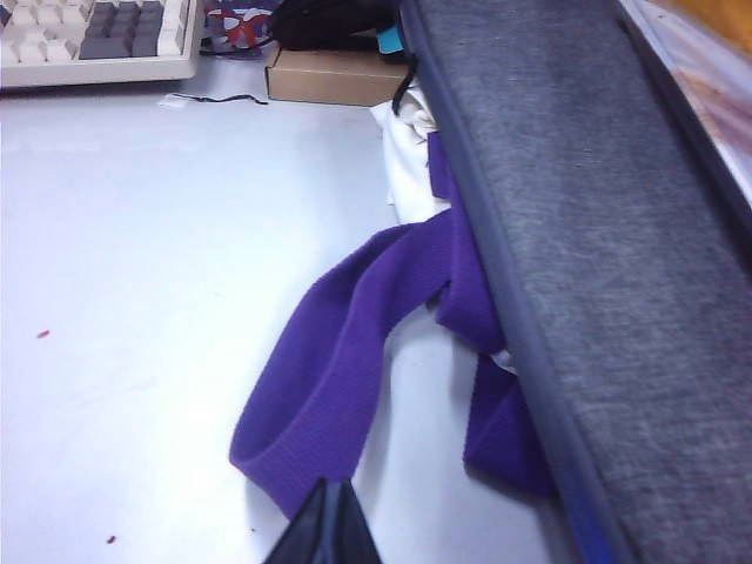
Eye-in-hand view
From the fingertips, the distance to the cardboard box located at <330, 76> comes to 0.411 m.
From the fingertips, the distance to the purple strap located at <307, 417> comes to 0.102 m.
